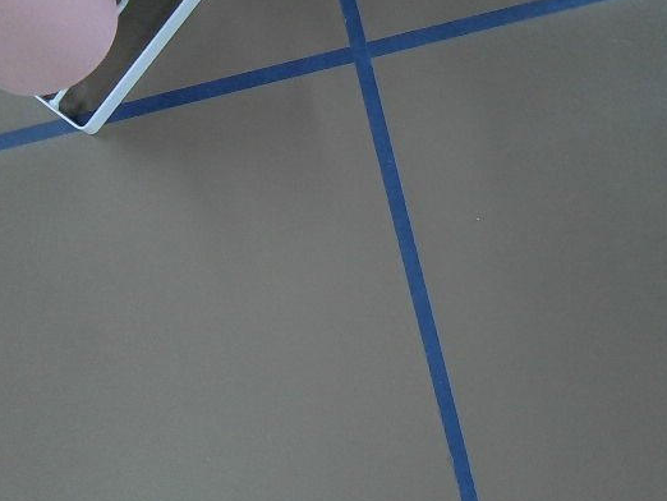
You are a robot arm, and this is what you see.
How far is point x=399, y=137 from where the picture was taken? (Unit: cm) Roughly 36.5 cm from the viewpoint.
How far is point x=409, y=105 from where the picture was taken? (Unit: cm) Roughly 36.5 cm from the viewpoint.
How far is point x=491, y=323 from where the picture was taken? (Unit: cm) Roughly 36.0 cm from the viewpoint.
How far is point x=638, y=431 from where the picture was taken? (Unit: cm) Roughly 35.6 cm from the viewpoint.
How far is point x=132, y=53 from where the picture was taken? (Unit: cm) Roughly 37.0 cm from the viewpoint.
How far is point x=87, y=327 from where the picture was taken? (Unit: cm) Roughly 36.9 cm from the viewpoint.
